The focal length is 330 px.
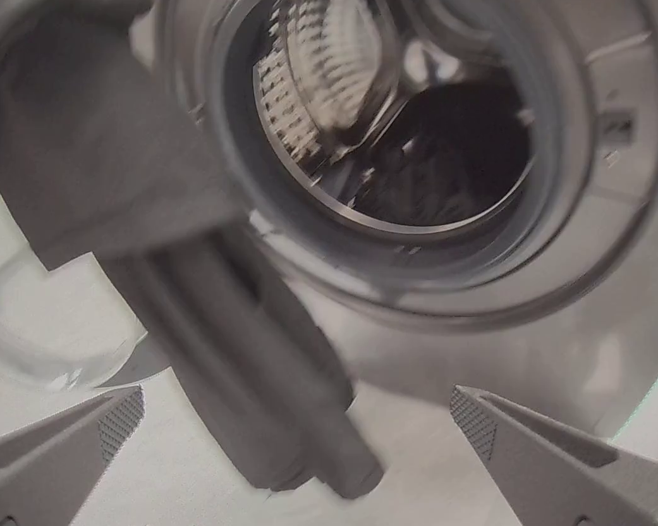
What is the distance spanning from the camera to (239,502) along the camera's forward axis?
0.499 metres

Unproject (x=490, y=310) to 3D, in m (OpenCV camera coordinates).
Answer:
(0.161, 0.049, 0.314)

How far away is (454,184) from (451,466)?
41.1 centimetres

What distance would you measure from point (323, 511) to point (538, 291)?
45.0 centimetres

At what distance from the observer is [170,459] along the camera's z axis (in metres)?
0.595

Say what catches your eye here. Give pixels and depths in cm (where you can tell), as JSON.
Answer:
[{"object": "hanging garment", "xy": [110, 143]}, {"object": "drum", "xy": [440, 143], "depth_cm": 42.8}]

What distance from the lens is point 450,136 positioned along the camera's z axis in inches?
16.77

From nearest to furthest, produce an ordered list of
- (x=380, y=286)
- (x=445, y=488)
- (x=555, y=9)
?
1. (x=555, y=9)
2. (x=380, y=286)
3. (x=445, y=488)

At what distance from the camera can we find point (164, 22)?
0.777ft

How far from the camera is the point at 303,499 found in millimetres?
481

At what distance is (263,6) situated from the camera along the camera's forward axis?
204mm

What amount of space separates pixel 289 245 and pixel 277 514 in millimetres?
442

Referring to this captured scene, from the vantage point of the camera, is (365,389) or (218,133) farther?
(365,389)

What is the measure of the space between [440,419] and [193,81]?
23.37 inches

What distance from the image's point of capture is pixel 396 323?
404 mm

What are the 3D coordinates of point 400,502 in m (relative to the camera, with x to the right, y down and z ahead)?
(0.113, 0.359, 0.437)

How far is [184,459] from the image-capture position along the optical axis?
0.590 m

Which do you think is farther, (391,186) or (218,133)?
(391,186)
